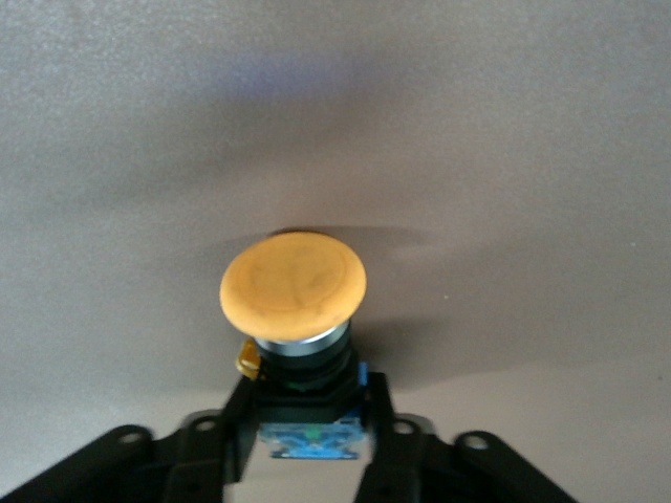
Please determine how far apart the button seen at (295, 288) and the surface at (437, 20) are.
Roughly 2.7 inches.
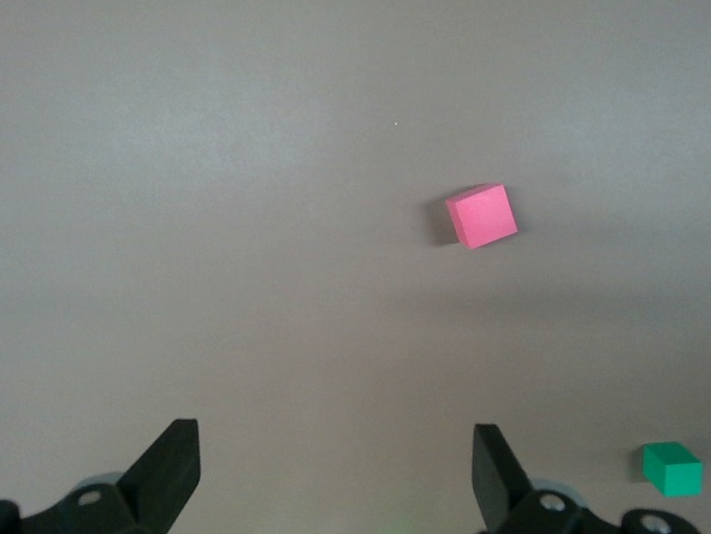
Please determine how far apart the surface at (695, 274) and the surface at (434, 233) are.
Roughly 14.0 inches.
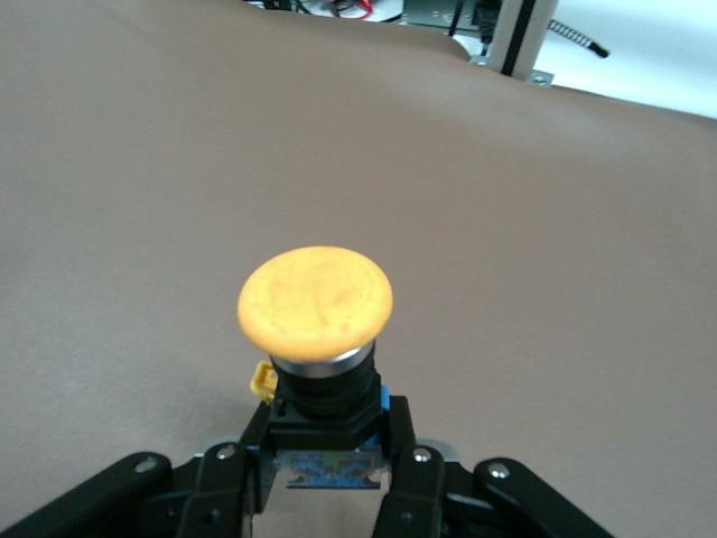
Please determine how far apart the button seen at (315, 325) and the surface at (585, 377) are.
Roughly 7.6 inches.
